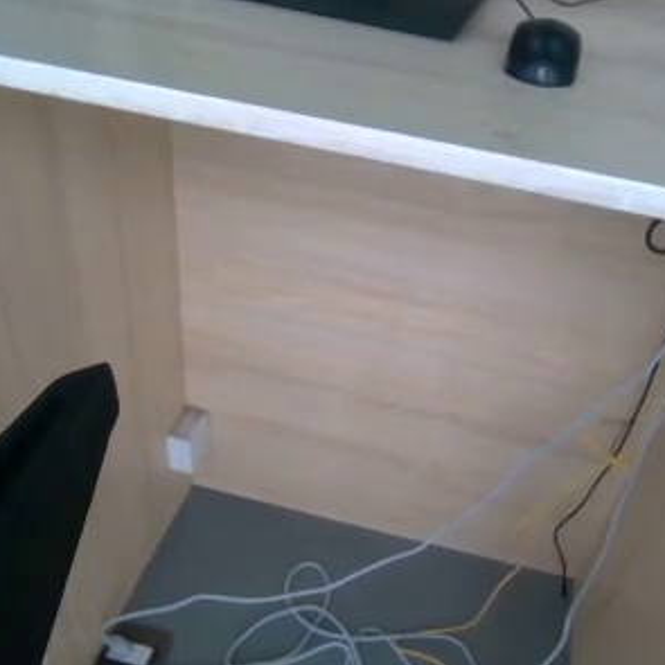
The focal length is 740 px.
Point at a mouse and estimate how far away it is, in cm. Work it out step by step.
Location: (542, 61)
Edges: (511, 45), (577, 58)
Size in the image = sqrt((577 - 511)**2 + (58 - 45)**2) = 67 px
Physical size ~ 4.4 cm
Distance = focal length * physical size / size in the image = 740 * 4.4 / 67 = 48.6 cm
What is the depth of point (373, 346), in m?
1.072
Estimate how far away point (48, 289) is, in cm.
74.2
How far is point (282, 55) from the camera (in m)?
0.456
